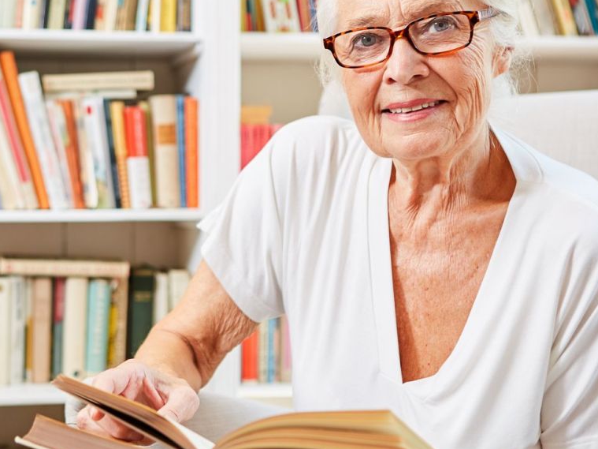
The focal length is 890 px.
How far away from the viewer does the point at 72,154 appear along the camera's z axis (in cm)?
181

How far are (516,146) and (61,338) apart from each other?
1.14m

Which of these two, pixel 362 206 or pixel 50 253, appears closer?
pixel 362 206

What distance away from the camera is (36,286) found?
183 centimetres

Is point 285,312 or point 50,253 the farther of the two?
point 50,253

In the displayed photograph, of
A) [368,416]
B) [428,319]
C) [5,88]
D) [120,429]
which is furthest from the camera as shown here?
[5,88]

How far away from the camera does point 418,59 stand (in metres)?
0.93

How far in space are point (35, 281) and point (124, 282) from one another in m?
0.19

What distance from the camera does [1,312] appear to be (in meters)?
1.80

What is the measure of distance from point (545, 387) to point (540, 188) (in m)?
0.21

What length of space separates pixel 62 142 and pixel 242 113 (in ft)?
1.29

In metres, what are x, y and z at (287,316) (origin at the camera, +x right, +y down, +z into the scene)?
(-0.02, 0.12, 1.15)

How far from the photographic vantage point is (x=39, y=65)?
1996 mm

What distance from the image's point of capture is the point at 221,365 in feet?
6.06

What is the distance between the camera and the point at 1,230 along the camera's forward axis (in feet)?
6.52

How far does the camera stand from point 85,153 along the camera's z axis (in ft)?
5.98

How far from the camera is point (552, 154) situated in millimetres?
1338

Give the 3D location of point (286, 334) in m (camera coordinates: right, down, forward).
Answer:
(-0.03, 0.24, 1.96)

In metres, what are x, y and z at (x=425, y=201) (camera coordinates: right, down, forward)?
(0.14, -0.03, 1.05)

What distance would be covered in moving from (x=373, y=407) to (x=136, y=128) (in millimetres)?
996

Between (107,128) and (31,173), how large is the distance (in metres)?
0.19

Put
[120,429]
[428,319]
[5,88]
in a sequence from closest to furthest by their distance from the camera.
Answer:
[120,429], [428,319], [5,88]
